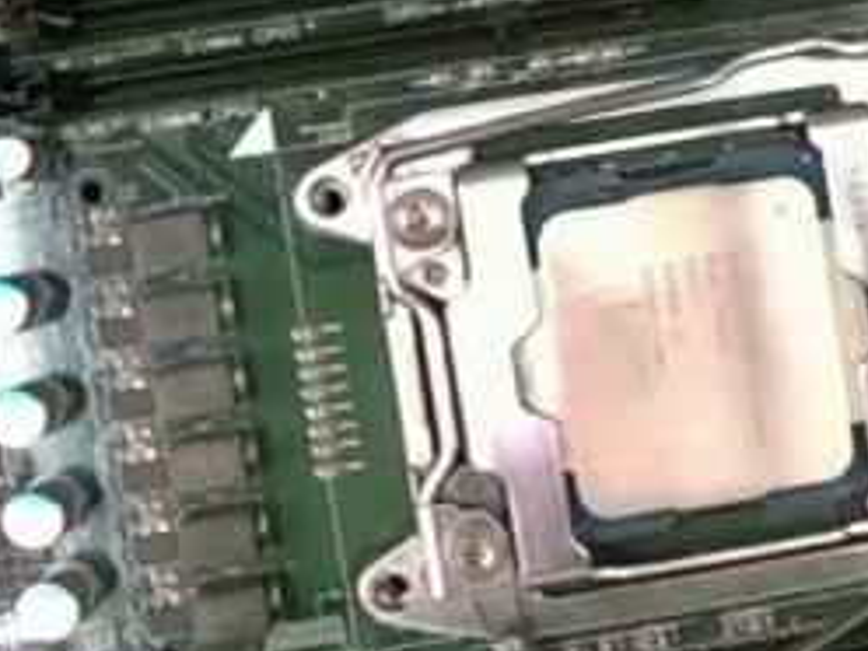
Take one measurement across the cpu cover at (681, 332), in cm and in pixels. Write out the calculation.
Actual size ≈ 7.2 cm
Opposite edges: (644, 104), (726, 608)
Apparent size = √((726 - 644)² + (608 - 104)²) = 511 px
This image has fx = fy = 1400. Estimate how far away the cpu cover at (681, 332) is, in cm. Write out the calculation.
Distance from the camera = focal length × actual size / apparent size = 1400 × 7.2 / 511 = 19.7 cm
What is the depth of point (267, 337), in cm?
19.4
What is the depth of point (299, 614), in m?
0.194
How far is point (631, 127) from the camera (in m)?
0.193
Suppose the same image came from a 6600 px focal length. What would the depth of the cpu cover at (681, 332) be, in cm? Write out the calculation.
Distance from the camera = focal length × actual size / apparent size = 6600 × 7.2 / 511 = 93.0 cm
